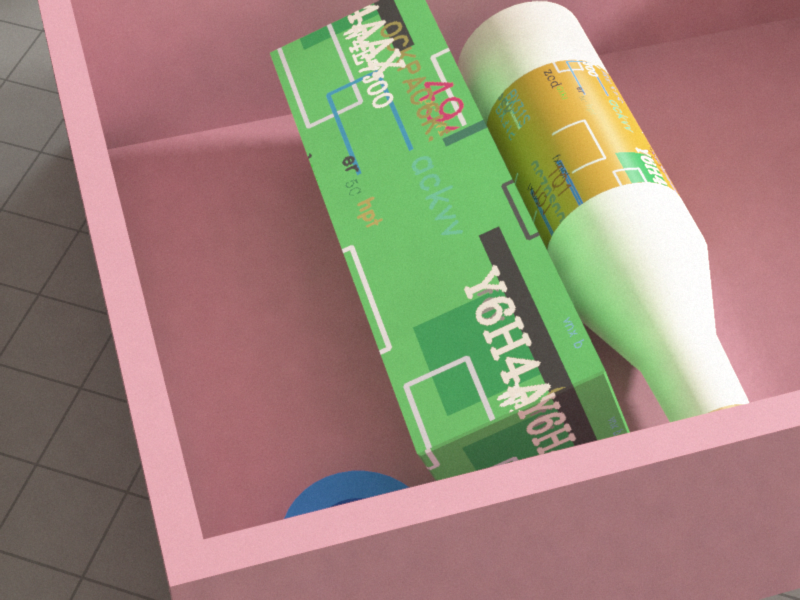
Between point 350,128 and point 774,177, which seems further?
point 774,177

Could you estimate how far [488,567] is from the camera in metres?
0.430

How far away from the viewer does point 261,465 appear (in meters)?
0.544

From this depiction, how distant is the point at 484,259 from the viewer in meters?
0.498

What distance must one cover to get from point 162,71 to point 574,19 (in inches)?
7.27

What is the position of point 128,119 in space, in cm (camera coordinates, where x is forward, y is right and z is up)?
(63.8, -12.2, 8.1)

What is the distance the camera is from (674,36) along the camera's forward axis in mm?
702

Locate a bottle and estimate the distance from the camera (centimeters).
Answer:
(601,203), 55.6 centimeters

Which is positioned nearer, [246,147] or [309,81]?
[309,81]

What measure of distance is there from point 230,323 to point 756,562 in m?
0.231

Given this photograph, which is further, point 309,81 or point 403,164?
point 309,81

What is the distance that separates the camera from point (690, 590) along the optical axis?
491 millimetres

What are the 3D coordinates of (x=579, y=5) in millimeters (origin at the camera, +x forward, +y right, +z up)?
(667, 84, 138)

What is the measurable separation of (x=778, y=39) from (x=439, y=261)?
292mm

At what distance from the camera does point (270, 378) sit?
0.569 m

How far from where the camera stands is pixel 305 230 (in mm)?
620

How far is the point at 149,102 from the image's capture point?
634 mm

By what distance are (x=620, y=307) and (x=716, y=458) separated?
0.427 feet
